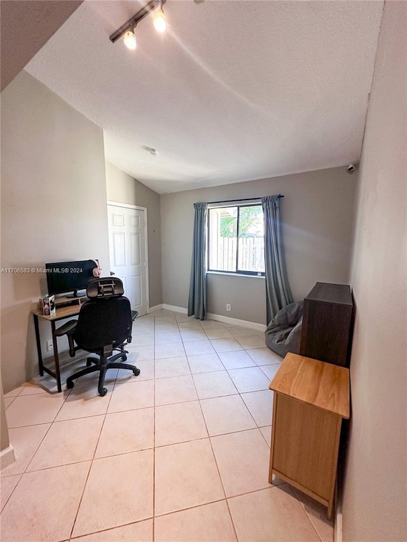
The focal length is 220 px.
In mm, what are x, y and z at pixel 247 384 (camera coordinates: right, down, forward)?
(455, 1173, 2223)

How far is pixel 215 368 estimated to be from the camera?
252cm

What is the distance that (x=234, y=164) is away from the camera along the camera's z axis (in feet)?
9.74

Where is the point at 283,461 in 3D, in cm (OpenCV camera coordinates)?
(46, 109, 123)

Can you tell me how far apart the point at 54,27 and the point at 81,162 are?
71.9 inches

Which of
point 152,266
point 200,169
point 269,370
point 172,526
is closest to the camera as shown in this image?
point 172,526

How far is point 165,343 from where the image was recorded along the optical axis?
3146 mm

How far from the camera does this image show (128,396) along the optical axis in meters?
2.05

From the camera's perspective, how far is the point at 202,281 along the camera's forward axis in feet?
13.1

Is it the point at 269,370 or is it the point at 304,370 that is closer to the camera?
the point at 304,370

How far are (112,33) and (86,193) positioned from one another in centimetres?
162

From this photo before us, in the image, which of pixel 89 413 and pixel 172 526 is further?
pixel 89 413

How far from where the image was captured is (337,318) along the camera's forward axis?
1387 millimetres

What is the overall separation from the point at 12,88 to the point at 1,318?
2.11 metres

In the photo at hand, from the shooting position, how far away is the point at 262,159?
2.73m

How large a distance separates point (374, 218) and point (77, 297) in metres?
2.80

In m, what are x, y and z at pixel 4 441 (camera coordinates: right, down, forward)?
(-1.28, 1.09, 1.38)

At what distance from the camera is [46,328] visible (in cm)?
238

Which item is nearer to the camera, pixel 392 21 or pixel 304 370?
pixel 392 21

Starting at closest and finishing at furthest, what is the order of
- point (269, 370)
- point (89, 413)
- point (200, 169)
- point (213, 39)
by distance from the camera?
point (213, 39), point (89, 413), point (269, 370), point (200, 169)

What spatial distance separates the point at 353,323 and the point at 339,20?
167 centimetres

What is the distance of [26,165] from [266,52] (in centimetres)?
227

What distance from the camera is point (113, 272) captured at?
3.71 metres
